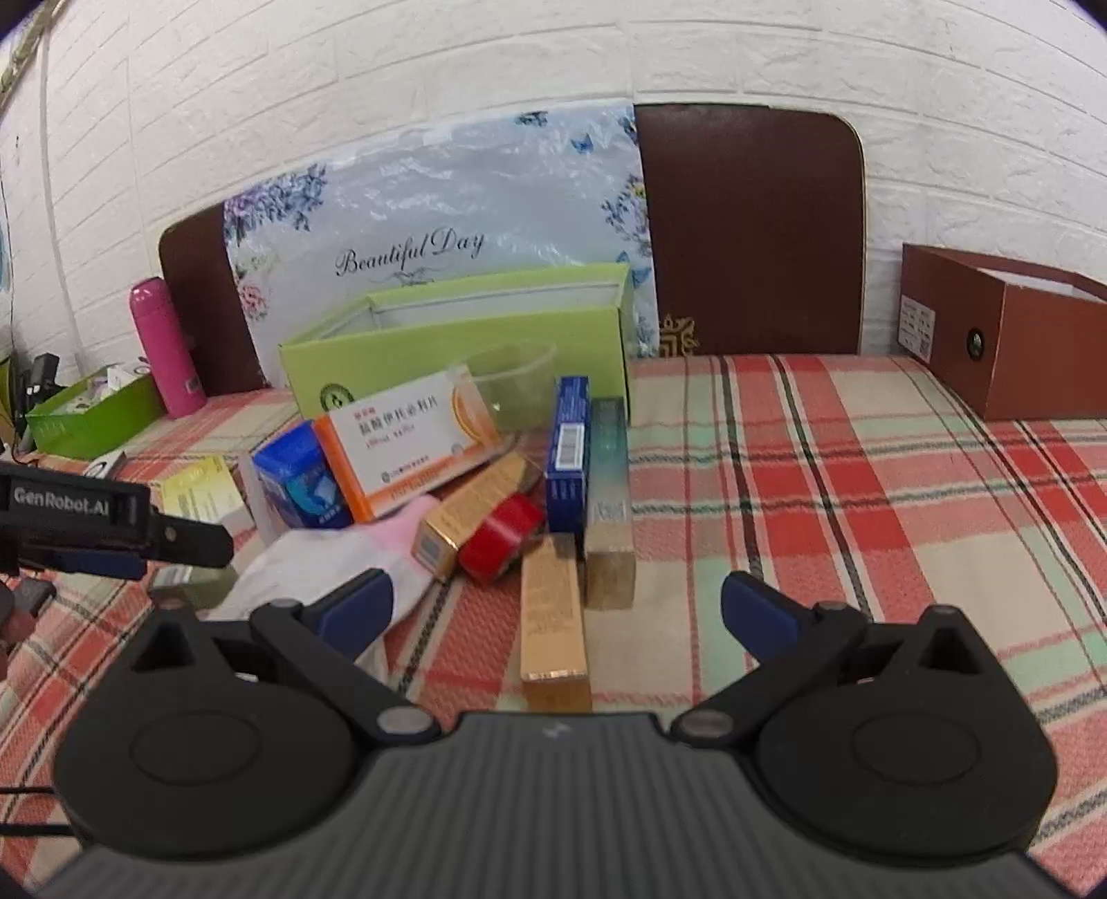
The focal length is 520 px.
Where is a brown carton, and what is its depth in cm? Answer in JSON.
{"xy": [551, 619], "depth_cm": 19.0}
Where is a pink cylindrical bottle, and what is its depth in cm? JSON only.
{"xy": [151, 307], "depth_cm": 49.8}
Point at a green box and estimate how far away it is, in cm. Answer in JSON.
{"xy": [124, 420], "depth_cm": 51.4}
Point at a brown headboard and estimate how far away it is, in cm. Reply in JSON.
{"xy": [755, 195], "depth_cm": 40.0}
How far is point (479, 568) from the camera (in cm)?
23.3
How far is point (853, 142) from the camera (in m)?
0.353
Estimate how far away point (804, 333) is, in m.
0.451
